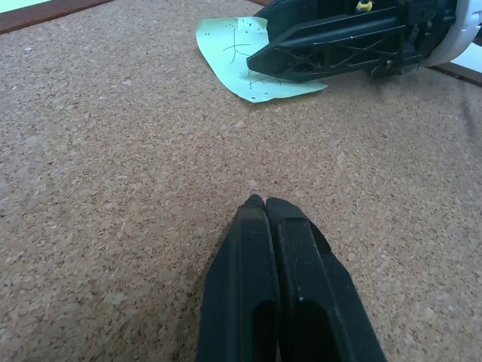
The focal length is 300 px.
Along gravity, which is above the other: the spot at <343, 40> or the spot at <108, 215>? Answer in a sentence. The spot at <343, 40> is higher.
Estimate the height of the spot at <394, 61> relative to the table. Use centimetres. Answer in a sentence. Its height is 2.2 cm.
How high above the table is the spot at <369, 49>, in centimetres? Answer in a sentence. Its height is 2.7 cm.
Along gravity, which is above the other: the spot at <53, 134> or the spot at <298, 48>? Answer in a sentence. The spot at <298, 48> is higher.
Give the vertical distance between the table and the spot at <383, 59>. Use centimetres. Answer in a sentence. Its height is 2.2 cm.
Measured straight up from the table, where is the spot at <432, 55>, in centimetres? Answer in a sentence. Its height is 2.6 cm.
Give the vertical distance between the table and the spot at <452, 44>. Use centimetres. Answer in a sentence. Its height is 3.6 cm.
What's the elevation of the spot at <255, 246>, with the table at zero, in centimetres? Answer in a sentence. It's 2.5 cm up.
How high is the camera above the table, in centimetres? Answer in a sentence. The camera is at 8.7 cm.
